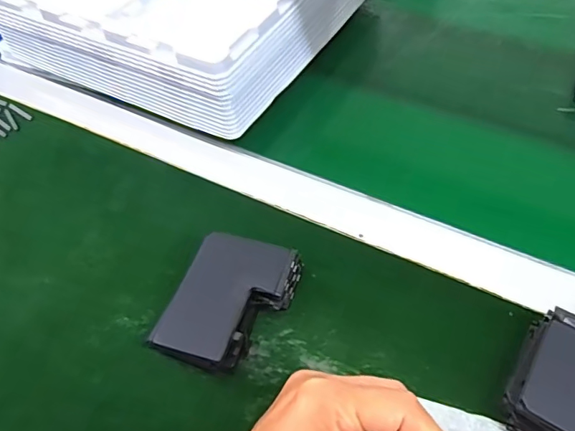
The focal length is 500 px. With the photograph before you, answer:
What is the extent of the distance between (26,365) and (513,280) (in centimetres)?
33.8

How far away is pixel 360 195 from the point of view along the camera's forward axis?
0.40m

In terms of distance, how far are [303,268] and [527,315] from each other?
0.16m

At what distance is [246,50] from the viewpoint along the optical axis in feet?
1.27

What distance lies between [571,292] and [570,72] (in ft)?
0.83

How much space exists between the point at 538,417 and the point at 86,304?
297 millimetres

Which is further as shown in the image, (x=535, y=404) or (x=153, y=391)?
(x=153, y=391)

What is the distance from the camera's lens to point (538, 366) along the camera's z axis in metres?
0.27

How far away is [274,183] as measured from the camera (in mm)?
418

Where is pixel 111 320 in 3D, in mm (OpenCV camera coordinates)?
(-120, 72, 353)

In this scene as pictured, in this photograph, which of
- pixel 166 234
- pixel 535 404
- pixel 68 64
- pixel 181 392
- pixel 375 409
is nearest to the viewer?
pixel 375 409

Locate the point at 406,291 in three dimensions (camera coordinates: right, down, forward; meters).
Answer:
(0.087, 0.054, 0.352)

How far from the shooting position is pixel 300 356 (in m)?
0.33

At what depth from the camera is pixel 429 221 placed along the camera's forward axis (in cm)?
38.3

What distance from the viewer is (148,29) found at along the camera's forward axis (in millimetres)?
409

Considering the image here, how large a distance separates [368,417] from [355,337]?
0.12 metres

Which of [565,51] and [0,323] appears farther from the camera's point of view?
[565,51]

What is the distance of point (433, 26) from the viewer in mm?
547

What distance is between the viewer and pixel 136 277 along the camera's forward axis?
0.37m

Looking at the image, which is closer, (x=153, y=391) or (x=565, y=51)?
(x=153, y=391)

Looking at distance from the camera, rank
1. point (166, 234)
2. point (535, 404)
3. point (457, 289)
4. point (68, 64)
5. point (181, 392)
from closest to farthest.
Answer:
point (535, 404) < point (181, 392) < point (457, 289) < point (166, 234) < point (68, 64)

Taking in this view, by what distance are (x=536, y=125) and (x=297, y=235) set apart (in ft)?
0.88

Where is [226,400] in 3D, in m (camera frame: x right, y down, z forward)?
(-0.036, 0.113, 0.309)
